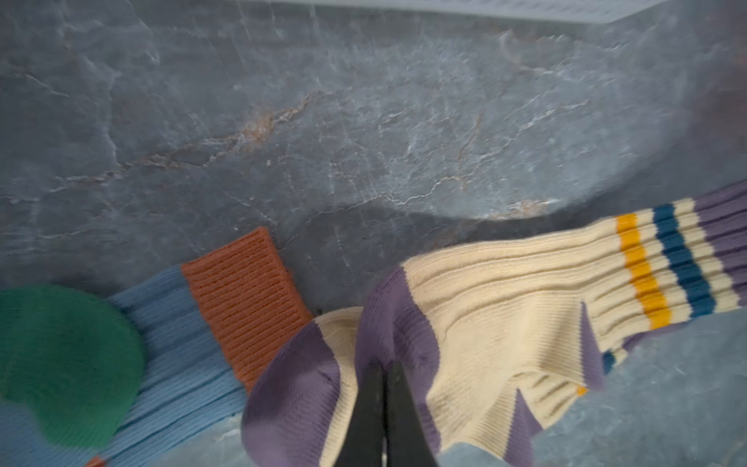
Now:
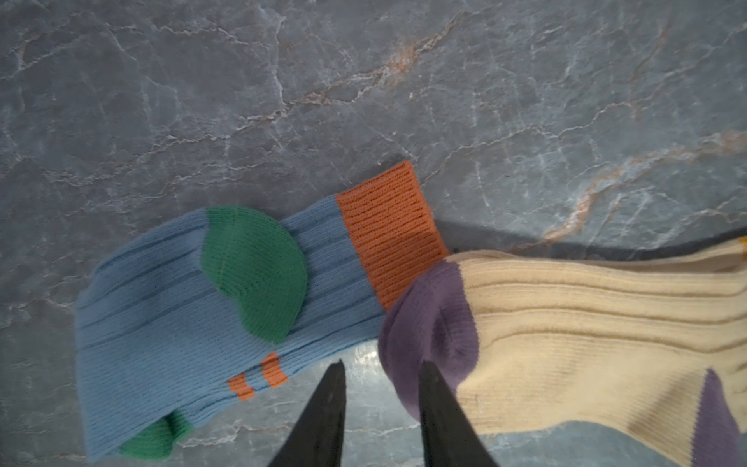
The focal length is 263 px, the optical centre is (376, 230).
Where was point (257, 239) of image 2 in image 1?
[70, 325]
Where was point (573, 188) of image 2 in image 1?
[420, 247]
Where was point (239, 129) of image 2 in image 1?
[53, 191]
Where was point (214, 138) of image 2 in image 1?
[15, 201]
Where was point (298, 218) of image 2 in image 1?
[132, 294]
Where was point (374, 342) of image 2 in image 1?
[232, 420]
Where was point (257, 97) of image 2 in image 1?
[80, 155]
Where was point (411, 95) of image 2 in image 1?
[268, 162]
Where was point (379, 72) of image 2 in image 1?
[234, 139]
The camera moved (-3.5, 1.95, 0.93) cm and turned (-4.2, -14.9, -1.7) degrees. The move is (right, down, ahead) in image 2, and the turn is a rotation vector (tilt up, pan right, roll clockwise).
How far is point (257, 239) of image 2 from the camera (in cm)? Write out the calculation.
In image 1: (70, 325)
Lens distortion: small
Corrected for the turn = (70, 325) rotated by (4.2, 14.9, 1.7) degrees = (198, 280)
Parallax in x = 198 - 257 = -59 px
Pixels from centre = 198 - 376 = -178 px
Depth = (focal length · move right - pixels from centre · move ahead) / parallax = (263 · (-3.5) - (-178) · 0.93) / (-59) = (-920.5 - (-165.54)) / (-59) = -754.96 / (-59) = 12.8 cm
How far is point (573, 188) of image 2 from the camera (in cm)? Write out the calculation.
In image 1: (420, 247)
Lens distortion: small
Corrected for the turn = (420, 247) rotated by (4.2, 14.9, 1.7) degrees = (495, 231)
Parallax in x = 495 - 573 = -78 px
Pixels from centre = 495 - 376 = 119 px
Depth = (focal length · move right - pixels from centre · move ahead) / parallax = (263 · (-3.5) - 119 · 0.93) / (-78) = (-920.5 - 110.67) / (-78) = -1031.17 / (-78) = 13.2 cm
